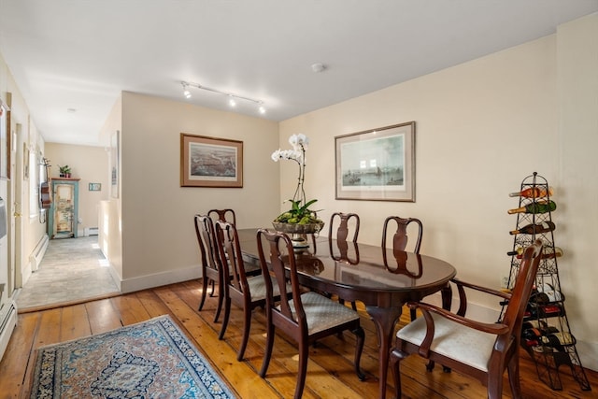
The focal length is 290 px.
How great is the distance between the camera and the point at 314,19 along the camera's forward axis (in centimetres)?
206

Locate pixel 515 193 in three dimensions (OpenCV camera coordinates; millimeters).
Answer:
(1632, -42, 2154)

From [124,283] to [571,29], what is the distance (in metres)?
4.85

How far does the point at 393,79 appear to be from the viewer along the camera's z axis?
10.4 ft

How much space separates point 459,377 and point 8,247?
4168 millimetres

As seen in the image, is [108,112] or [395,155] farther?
[108,112]

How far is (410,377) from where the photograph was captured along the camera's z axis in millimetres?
1920

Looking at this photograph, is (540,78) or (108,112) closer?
(540,78)

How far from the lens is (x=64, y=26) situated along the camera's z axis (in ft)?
7.04

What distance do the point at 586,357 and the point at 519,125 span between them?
5.91 ft

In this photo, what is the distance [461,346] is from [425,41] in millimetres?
2258

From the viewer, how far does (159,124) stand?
3734mm

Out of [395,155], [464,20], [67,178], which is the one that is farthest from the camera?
[67,178]

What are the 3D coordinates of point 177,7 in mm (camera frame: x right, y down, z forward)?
(-820, -1295, 1921)

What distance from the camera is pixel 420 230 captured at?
8.11 feet

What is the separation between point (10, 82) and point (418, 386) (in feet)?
15.2

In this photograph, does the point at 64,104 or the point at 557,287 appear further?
the point at 64,104

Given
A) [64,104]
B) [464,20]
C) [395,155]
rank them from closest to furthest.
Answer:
[464,20]
[395,155]
[64,104]

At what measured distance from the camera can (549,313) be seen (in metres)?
1.98

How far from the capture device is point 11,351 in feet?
7.16

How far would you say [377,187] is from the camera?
3496 mm

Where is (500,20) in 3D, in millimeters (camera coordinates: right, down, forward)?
(1457, -1299, 2066)

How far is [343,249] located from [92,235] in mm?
8279
